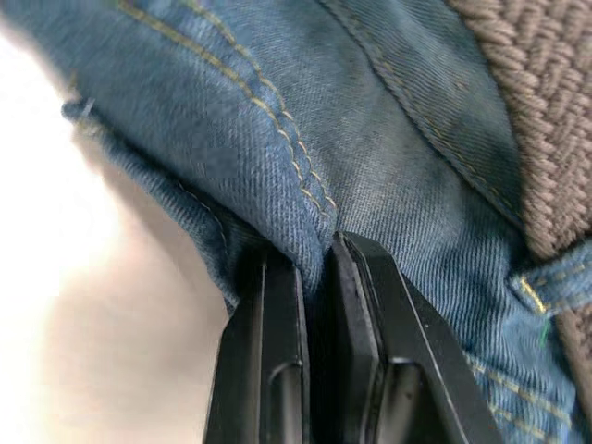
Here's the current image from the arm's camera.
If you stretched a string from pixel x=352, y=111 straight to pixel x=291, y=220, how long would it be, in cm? 4.2 cm.
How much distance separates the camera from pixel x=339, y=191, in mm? 97 mm.
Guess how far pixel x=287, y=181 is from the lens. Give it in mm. 74 mm.
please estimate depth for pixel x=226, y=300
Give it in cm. 9.3 cm.
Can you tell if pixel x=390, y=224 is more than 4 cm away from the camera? Yep.
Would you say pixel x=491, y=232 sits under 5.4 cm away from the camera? Nope.
